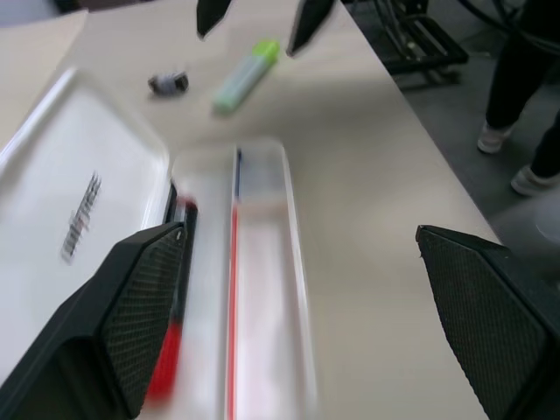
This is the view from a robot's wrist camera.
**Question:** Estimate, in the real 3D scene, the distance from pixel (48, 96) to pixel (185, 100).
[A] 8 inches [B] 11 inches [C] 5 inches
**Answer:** [A]

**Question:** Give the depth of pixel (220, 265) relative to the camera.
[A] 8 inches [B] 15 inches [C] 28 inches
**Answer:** [A]

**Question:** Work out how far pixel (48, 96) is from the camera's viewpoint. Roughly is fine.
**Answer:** 6 inches.

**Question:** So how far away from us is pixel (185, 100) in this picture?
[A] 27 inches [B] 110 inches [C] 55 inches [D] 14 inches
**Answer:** [D]

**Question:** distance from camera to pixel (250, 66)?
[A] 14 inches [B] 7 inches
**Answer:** [A]

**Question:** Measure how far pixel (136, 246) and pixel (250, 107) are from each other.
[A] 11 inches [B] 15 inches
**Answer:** [A]

